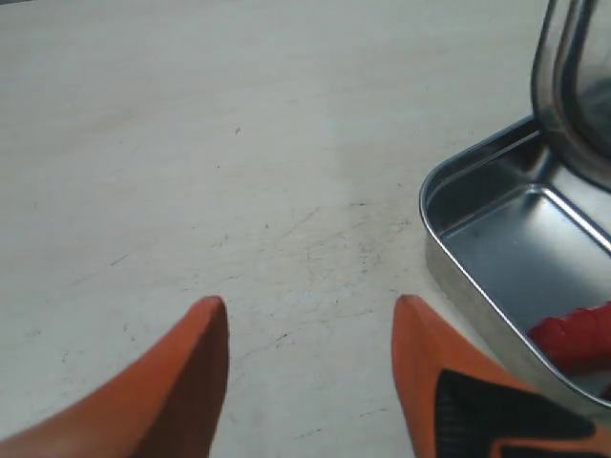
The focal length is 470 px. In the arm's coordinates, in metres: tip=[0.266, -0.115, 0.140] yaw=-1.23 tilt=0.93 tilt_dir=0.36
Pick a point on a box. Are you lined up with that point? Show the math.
Box: pixel (495, 248)
Where the gripper would land if it went straight down: (313, 428)
Error right in the picture ≈ 0.118 m
Error up in the picture ≈ 0.105 m
Picture right, in the arm's axes = (cos(yaw), sin(yaw)) = (cos(-1.23), sin(-1.23)) = (0.334, -0.942)
Picture up, in the arm's axes = (-sin(yaw), cos(yaw)) = (0.942, 0.334)
Move = error right × picture right + error up × picture up = 0.118 × (0.334, -0.942) + 0.105 × (0.942, 0.334) = (0.138, -0.076) m
New position = tip + move = (0.266, -0.115) + (0.138, -0.076) = (0.404, -0.191) m
Length of the move = √(0.138² + (-0.076)²) = 0.158 m
Lined up (within 0.02 m)? 0.158 ≥ 0.02, so no
